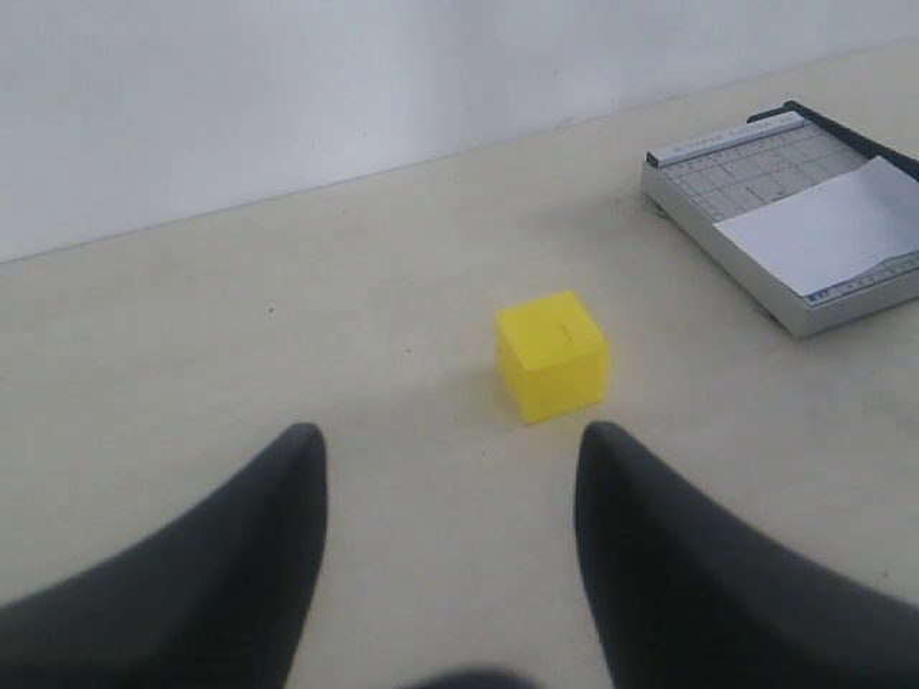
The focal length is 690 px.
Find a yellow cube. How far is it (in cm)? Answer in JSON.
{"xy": [553, 352], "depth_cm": 46.8}
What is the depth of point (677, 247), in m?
0.622
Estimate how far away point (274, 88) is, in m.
0.643
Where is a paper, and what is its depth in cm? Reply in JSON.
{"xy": [819, 237], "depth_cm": 56.3}
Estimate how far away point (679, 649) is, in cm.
8.3
